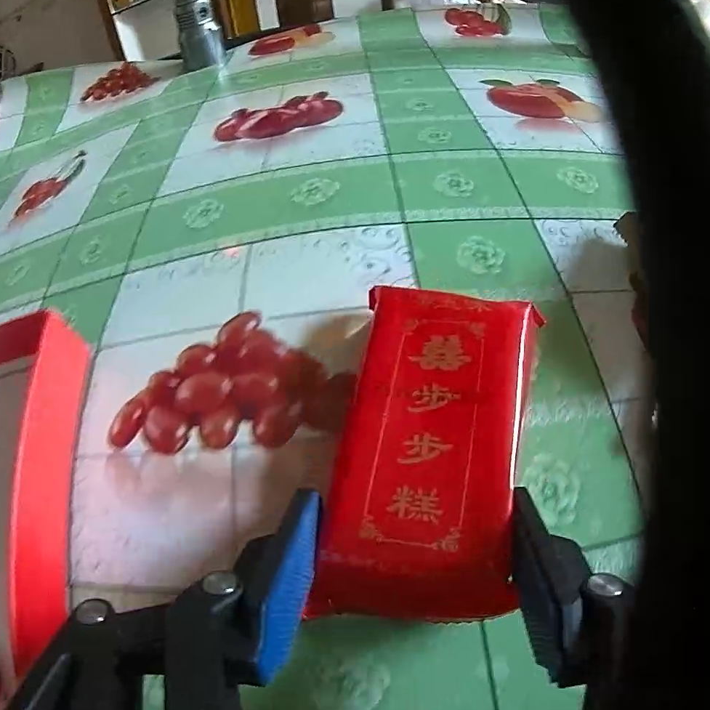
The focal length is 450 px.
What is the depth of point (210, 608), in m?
0.07
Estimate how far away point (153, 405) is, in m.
0.14
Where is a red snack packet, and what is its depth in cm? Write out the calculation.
Pixel: (440, 447)
Edge pixels: (338, 451), (515, 467)
Size in pixels = √((515 - 338)² + (467 - 451)²) = 178 px
True size ≈ 4.6 cm
Depth = focal length × true size / size in pixels = 450 × 4.6 / 178 = 11.6 cm
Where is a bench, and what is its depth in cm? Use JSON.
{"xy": [298, 200], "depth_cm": 19.8}
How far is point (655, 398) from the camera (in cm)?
14.4
